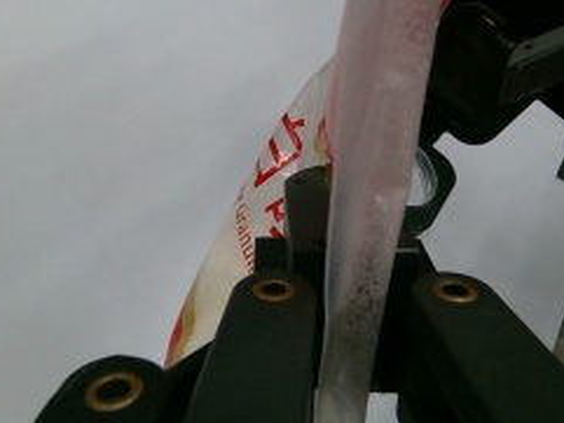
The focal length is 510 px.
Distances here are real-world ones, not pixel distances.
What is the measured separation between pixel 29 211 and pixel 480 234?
34.1 cm

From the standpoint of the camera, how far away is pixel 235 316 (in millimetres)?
71

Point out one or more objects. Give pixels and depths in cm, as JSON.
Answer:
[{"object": "pouch", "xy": [370, 169], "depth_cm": 6.9}]

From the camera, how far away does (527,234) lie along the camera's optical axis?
0.445 metres

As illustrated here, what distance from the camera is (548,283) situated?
0.426 meters

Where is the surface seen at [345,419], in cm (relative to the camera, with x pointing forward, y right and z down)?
(8.3, 1.0, 3.4)

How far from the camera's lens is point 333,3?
50.6cm

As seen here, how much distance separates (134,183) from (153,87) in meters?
0.087

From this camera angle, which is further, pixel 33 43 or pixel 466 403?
pixel 33 43

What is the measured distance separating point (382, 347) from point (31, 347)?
0.789 feet

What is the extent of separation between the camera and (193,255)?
325 mm

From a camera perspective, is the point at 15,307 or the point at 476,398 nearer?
the point at 476,398

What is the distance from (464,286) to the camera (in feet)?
0.252

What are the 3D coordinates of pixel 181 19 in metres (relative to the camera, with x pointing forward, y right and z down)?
(0.423, -0.084, -0.161)

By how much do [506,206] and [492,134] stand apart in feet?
0.511

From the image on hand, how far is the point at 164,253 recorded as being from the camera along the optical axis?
0.319 metres

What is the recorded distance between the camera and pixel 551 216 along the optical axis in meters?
0.466

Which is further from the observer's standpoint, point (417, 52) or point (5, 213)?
point (5, 213)
